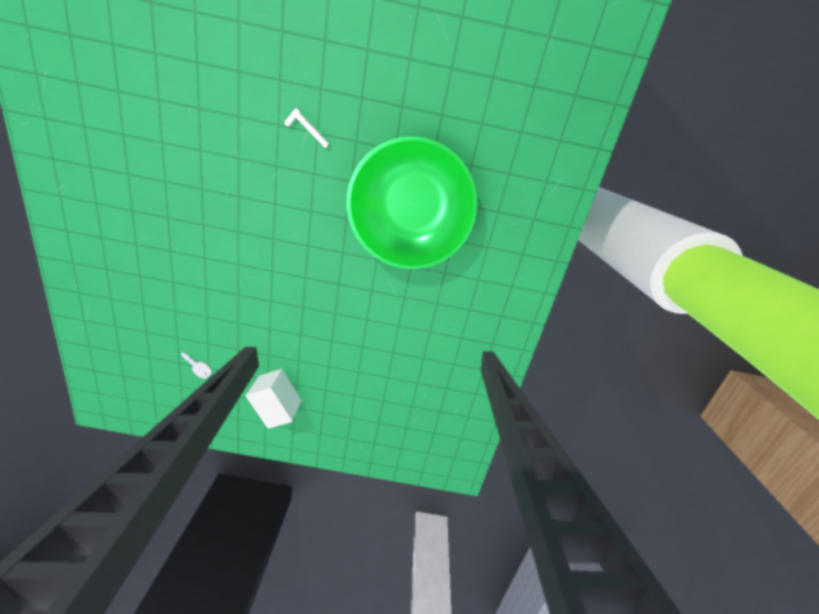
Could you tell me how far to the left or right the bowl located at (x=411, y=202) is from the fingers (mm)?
16 millimetres to the right.
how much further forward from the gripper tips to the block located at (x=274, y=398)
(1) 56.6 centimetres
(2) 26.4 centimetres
2
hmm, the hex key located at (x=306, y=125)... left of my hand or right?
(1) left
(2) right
1
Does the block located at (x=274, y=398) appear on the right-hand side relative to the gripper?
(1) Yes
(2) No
2
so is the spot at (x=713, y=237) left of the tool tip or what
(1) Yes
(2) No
2
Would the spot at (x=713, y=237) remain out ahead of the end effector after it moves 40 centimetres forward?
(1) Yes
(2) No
2
